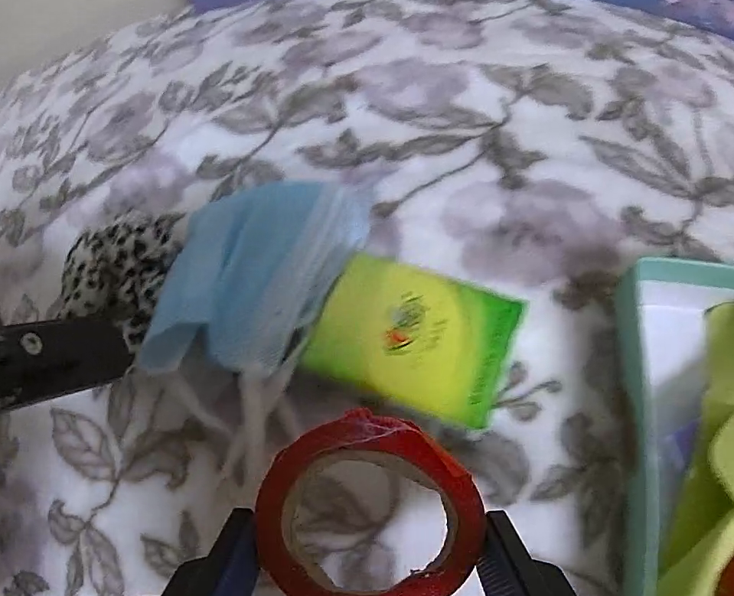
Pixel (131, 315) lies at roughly 0.176 meters from the camera.
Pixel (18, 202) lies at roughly 0.292 meters from the camera.
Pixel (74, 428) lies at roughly 0.184 meters from the camera.
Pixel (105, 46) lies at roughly 0.406 meters from the camera.
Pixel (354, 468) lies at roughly 0.155 meters from the camera.
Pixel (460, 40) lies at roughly 0.268 meters from the camera.
